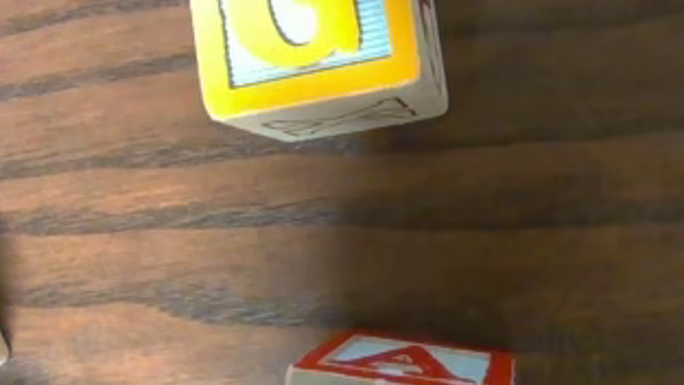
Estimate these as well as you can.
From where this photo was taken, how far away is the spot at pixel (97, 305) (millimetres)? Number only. 134
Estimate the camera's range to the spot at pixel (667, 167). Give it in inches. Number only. 4.3
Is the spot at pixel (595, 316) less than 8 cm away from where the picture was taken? No
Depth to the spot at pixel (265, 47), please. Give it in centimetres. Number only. 9.1
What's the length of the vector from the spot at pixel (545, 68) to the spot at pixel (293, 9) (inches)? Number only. 1.8
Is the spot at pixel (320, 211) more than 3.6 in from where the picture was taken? Yes
